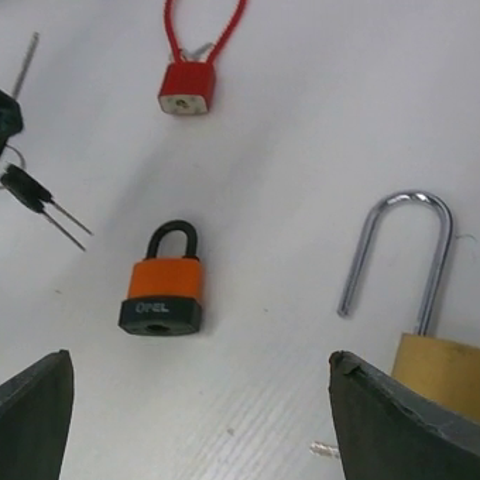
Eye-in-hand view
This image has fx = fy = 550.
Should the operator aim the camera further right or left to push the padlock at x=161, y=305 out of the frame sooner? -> right
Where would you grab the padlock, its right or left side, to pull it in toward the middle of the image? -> right
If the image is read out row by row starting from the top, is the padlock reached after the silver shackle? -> yes
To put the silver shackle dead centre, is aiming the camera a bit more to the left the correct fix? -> no
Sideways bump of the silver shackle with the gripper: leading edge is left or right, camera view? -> right
